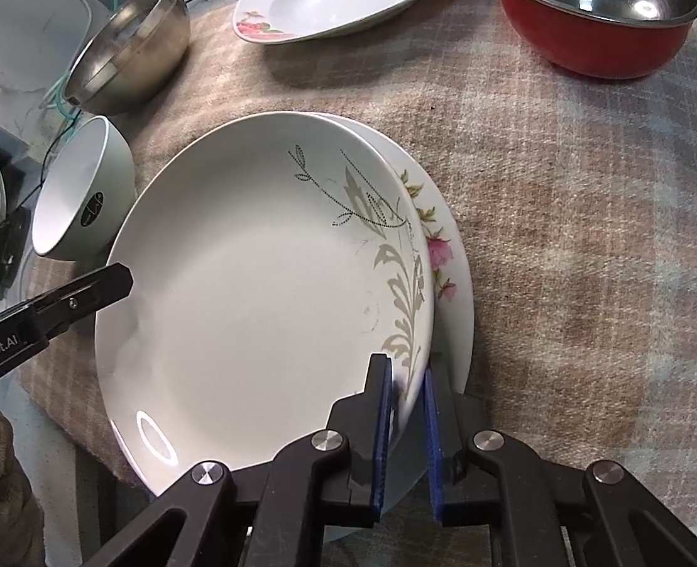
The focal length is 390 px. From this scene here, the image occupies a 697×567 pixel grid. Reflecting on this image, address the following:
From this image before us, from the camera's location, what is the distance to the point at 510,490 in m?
0.06

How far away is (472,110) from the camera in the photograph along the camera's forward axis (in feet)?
0.56

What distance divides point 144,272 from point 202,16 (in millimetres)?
312

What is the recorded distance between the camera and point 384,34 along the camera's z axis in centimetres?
20.7

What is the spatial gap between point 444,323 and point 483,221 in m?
0.06

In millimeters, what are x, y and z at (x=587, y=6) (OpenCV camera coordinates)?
(129, -157, 145)

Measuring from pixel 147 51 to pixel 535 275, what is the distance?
0.32 metres

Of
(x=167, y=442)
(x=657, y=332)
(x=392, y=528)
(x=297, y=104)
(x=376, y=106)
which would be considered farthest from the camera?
(x=297, y=104)

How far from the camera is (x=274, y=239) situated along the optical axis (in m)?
0.18

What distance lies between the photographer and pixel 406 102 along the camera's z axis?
18.5 centimetres

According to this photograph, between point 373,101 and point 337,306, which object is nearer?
point 337,306

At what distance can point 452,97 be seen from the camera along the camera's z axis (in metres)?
0.18

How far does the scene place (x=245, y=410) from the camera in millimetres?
165

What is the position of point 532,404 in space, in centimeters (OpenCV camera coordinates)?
(7.0, 4.8, 13.4)

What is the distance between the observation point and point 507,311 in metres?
0.15

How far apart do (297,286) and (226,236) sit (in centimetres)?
5.1

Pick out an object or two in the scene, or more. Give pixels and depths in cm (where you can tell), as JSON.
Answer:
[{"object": "white bowl", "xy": [80, 199]}, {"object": "pink-flowered plate", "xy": [446, 243], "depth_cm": 13.6}, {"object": "steel bowl", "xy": [131, 47], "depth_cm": 22.7}, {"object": "checked cloth", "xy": [685, 236], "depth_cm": 12.1}]

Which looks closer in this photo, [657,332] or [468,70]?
[657,332]
